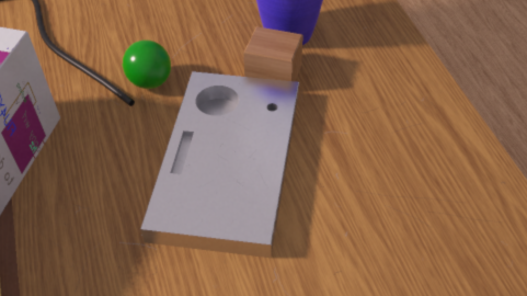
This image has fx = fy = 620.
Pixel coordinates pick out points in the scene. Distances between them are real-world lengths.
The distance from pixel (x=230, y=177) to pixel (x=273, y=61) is 11.5 cm.
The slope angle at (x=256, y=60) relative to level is 89 degrees.
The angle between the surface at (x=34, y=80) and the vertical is 0 degrees.
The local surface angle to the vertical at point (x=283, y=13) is 8 degrees.
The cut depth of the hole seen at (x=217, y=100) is 1.4 cm.
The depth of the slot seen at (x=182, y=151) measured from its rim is 0.5 cm.
